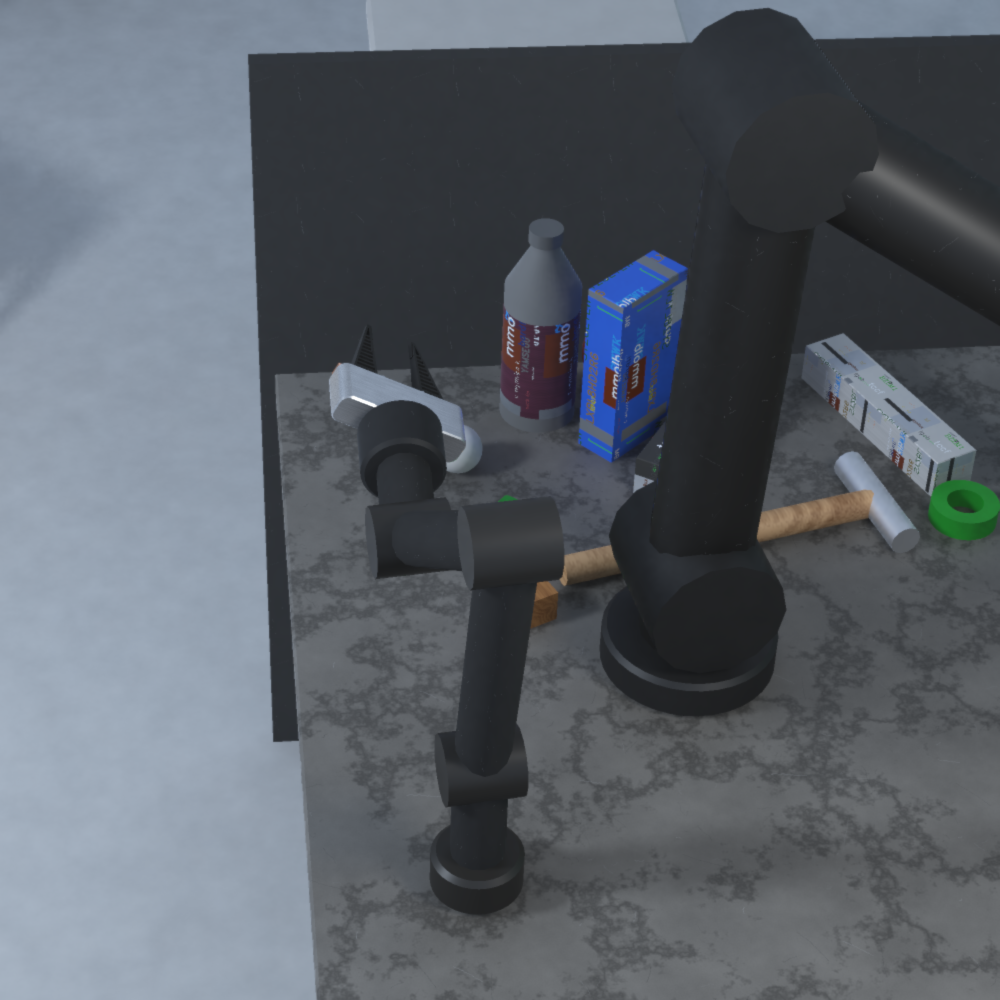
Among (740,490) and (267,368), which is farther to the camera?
(267,368)

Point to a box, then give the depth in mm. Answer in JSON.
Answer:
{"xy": [887, 413], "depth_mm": 2196}

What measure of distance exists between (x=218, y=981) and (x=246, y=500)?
0.824 meters

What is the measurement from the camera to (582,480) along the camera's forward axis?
2.170 meters

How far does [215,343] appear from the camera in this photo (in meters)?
3.611

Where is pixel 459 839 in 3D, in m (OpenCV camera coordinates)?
(-0.029, 0.241, 1.756)

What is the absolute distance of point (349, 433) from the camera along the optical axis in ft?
7.255

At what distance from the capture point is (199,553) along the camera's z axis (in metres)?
3.250

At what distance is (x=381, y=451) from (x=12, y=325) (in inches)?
76.92

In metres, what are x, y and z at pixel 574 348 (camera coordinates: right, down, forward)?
(0.066, -0.134, 2.183)

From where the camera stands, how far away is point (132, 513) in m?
3.308

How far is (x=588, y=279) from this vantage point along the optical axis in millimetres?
2604

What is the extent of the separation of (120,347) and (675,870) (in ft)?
6.440

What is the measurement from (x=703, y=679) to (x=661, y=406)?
359 millimetres

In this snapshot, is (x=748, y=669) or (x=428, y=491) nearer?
(x=428, y=491)

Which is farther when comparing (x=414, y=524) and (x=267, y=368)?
(x=267, y=368)

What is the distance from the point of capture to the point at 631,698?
1.955 m

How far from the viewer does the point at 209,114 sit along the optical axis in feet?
13.472
